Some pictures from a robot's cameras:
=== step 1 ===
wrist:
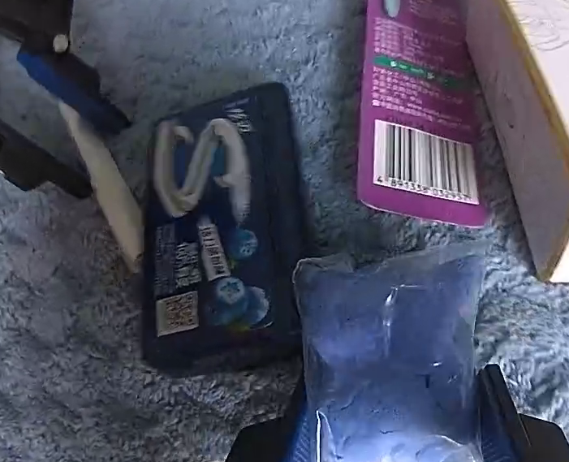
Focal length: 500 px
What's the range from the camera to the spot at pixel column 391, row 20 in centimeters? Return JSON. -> {"estimate_cm": 18.0}
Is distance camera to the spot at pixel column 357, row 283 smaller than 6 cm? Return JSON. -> {"estimate": false}
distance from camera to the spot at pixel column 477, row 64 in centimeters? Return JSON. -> {"estimate_cm": 16.7}
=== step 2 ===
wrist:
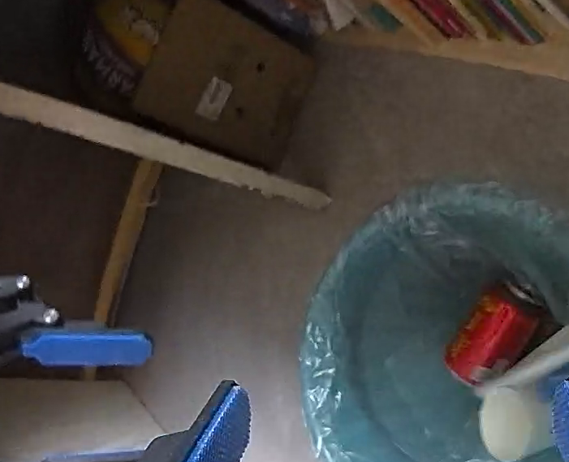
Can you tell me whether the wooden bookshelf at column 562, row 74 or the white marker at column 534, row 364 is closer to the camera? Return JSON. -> {"estimate": "white marker"}
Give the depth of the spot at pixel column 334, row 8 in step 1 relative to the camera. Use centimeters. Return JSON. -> {"estimate_cm": 21.7}
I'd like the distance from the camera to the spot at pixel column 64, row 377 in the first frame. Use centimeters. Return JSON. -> {"estimate_cm": 15.5}
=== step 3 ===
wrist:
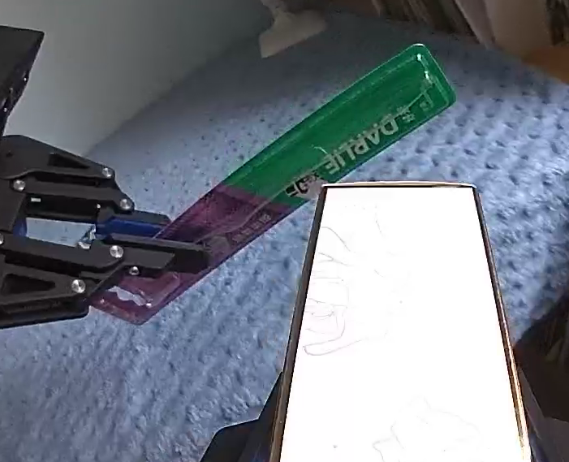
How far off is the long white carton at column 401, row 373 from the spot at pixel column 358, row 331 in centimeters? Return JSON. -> {"estimate_cm": 1.4}
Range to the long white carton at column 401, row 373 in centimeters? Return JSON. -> {"estimate_cm": 9.2}
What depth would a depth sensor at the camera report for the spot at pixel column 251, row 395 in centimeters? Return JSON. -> {"estimate_cm": 32.5}
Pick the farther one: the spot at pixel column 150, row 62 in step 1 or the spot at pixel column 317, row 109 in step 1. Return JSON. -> {"estimate": "spot at pixel column 150, row 62 in step 1"}
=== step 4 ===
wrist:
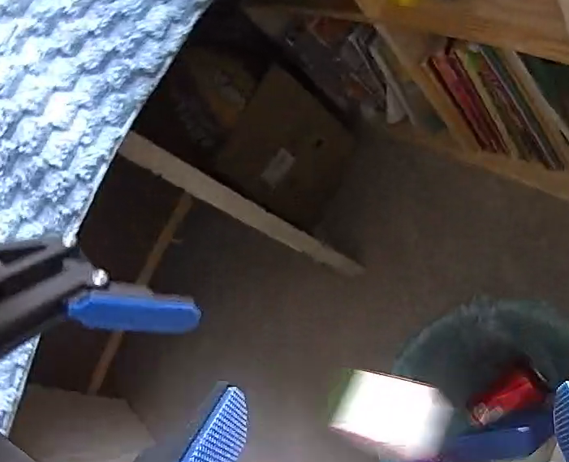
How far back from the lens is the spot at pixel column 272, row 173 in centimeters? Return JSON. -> {"estimate_cm": 85.1}
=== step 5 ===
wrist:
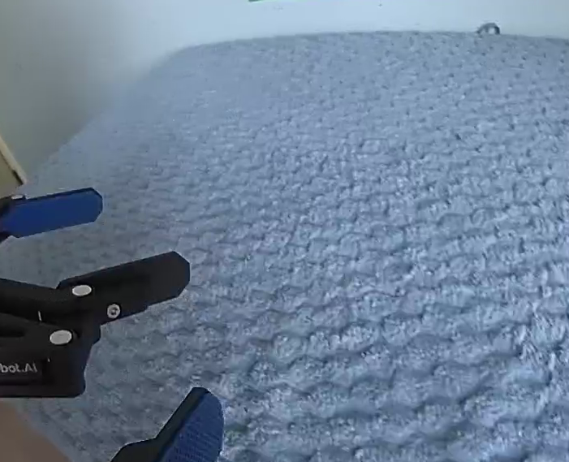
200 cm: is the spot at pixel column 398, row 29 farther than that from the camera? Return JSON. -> {"estimate": false}
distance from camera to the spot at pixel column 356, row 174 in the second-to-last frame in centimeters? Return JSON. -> {"estimate_cm": 96.9}
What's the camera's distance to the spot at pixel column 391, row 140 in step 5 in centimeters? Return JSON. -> {"estimate_cm": 49.8}
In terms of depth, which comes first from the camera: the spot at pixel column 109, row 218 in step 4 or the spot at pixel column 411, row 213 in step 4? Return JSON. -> {"estimate": "spot at pixel column 411, row 213 in step 4"}
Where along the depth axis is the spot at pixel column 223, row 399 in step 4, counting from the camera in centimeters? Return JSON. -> {"estimate_cm": 10.6}
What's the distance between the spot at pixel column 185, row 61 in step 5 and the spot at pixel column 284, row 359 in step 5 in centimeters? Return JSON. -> {"estimate_cm": 73.8}
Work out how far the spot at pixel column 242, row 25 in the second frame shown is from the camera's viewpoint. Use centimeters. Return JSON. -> {"estimate_cm": 72.5}
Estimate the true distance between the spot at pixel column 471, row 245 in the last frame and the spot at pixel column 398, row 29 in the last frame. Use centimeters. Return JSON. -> {"estimate_cm": 49.0}
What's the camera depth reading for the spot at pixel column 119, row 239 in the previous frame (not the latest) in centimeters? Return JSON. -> {"estimate_cm": 110.7}
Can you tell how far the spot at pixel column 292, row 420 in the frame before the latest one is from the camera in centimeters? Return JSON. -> {"estimate_cm": 86.4}
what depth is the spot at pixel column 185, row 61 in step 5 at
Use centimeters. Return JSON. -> {"estimate_cm": 92.2}
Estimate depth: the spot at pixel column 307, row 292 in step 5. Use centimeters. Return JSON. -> {"estimate_cm": 38.6}
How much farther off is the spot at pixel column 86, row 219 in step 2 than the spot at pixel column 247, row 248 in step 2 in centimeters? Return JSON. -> {"estimate_cm": 15.5}
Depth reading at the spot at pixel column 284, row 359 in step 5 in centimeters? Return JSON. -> {"estimate_cm": 34.7}
